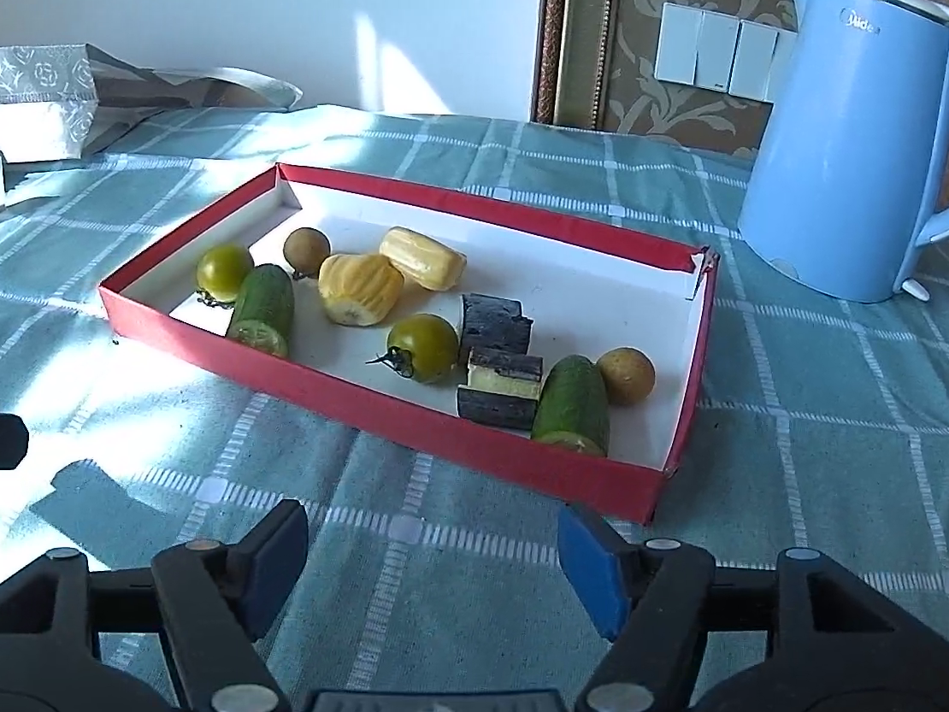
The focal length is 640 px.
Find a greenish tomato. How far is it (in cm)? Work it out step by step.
Position in the image: (223, 267)
Edge pixels: (208, 295), (236, 245)
Size in pixels = √((236 − 208)² + (295 − 245)²) = 57 px
True size ≈ 3.3 cm
Depth = focal length × true size ÷ size in pixels = 640 × 3.3 ÷ 57 = 37.1 cm
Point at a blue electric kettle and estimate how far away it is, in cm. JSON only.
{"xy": [845, 182], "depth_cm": 37.2}
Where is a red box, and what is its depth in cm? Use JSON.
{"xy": [641, 290], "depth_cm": 38.6}
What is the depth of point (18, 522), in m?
0.24
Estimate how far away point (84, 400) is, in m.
0.31
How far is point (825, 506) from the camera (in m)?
0.27
